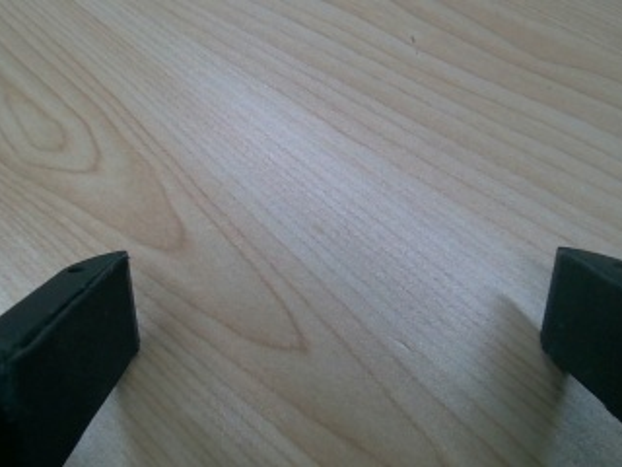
Distance of the spot at [111, 226] from the lens?
a. 23.4cm
b. 11.0cm
=> b.
Does the spot at [185, 407] sit beyond the 21cm mark from the camera?
a. No
b. Yes
=> a.
Who's farther from the camera here, the spot at [533, 366] or the spot at [574, 106]?
a. the spot at [533, 366]
b. the spot at [574, 106]
=> b.
closer to camera: the spot at [67, 407] or the spot at [531, 431]?
a. the spot at [67, 407]
b. the spot at [531, 431]
=> a.
From the camera, how far is the spot at [533, 446]?
a. 3.4cm
b. 9.0cm
c. 2.1cm
d. 5.5cm
=> b.
What is the distance between the spot at [111, 226] and the spot at [574, 106], measured point to point?
a. 14.1cm
b. 28.2cm
=> a.
